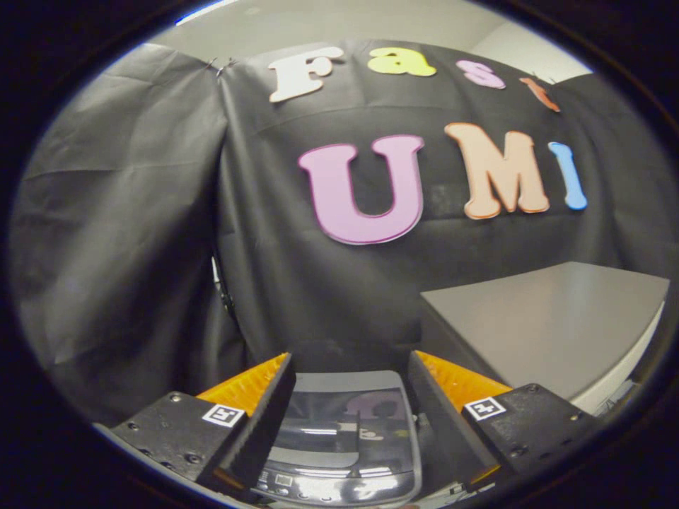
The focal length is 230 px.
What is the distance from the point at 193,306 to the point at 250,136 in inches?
14.39

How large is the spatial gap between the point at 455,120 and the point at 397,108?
97 millimetres

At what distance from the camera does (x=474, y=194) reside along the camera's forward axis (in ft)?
0.950

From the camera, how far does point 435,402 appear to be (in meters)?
0.078

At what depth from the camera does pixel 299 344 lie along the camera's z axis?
0.355 metres

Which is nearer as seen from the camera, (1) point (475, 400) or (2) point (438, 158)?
(1) point (475, 400)

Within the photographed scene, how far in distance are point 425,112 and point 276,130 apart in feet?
0.811

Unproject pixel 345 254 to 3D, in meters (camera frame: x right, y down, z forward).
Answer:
(0.008, 0.000, 0.327)

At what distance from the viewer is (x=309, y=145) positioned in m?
0.322

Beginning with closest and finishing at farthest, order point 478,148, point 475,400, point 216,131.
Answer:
point 475,400 → point 478,148 → point 216,131

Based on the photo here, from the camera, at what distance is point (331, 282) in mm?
334

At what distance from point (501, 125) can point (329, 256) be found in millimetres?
403

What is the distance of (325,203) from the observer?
12.71 inches

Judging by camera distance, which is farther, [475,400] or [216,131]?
[216,131]

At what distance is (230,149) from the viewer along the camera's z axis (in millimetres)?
343

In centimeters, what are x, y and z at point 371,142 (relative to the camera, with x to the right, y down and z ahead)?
(4.5, -19.2, 30.6)

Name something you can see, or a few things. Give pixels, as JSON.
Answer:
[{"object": "control panel strip", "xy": [334, 484]}, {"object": "washing machine", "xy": [341, 452]}, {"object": "grey table", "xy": [546, 332]}]

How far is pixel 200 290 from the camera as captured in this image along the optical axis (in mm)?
365
